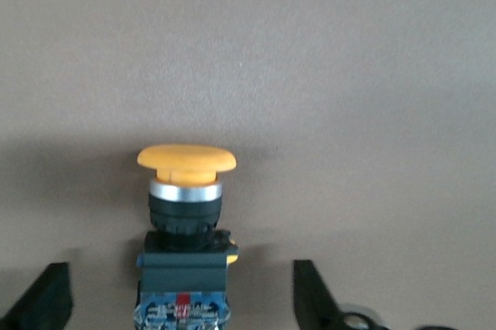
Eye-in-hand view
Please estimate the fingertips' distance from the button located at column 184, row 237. 2.1 centimeters
